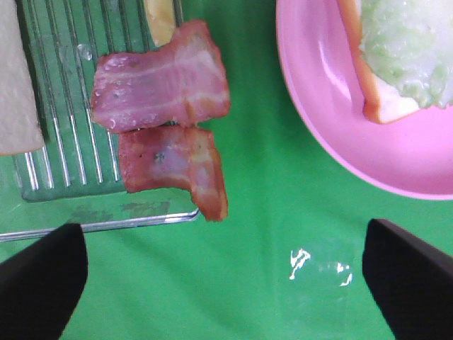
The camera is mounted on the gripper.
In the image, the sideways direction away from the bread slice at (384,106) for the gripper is left.
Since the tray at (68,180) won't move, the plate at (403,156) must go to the left in the image to meet it.
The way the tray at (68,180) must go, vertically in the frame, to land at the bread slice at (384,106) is up.
